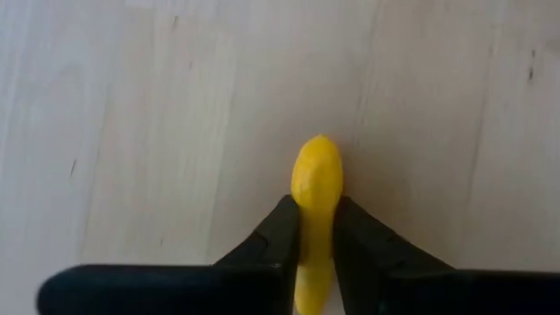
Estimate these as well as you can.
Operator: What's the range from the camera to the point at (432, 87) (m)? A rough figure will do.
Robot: 0.10
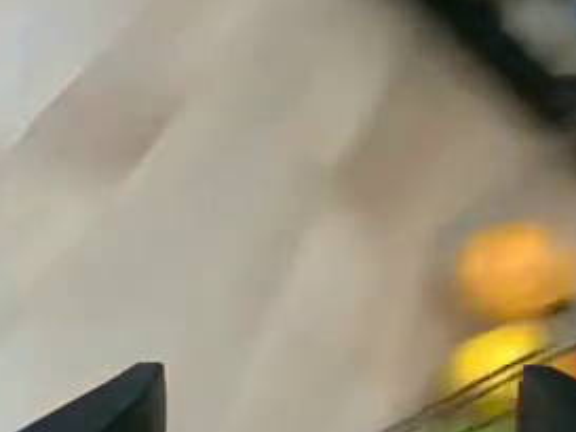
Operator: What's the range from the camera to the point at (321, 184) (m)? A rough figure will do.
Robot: 0.40
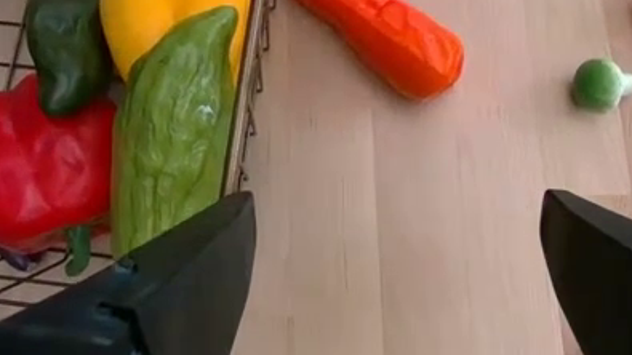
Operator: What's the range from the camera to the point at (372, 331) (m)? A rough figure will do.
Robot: 0.28
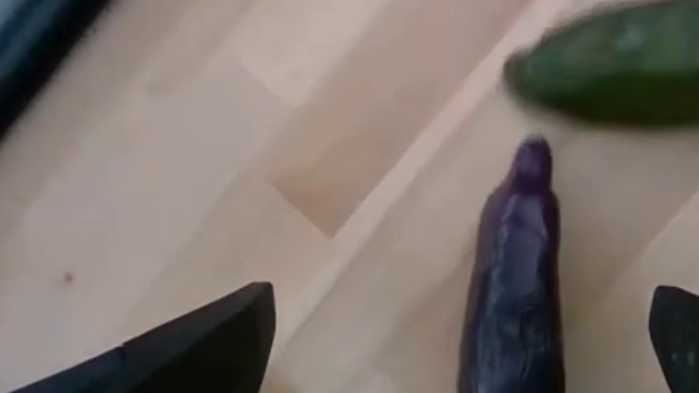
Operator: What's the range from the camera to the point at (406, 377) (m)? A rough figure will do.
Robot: 0.19
